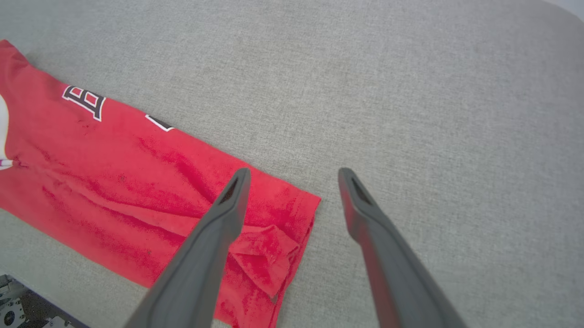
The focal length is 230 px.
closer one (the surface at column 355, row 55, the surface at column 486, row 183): surface at column 486, row 183
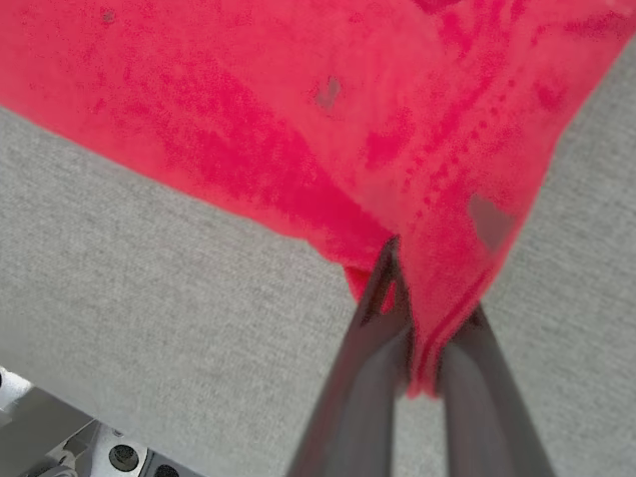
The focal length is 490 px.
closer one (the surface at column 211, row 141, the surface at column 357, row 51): surface at column 357, row 51
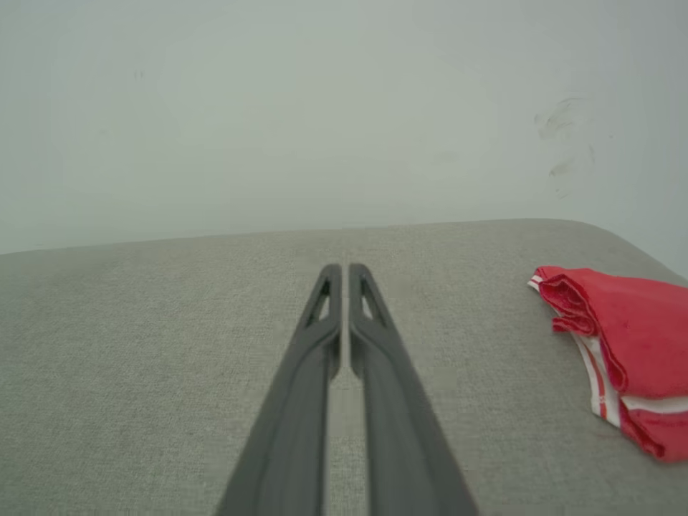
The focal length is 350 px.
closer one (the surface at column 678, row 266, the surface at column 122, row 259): surface at column 122, row 259
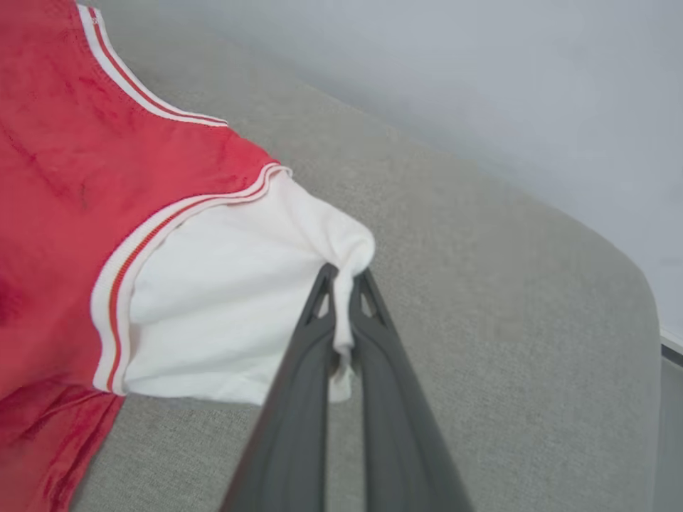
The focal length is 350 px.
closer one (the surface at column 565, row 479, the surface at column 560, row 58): surface at column 565, row 479
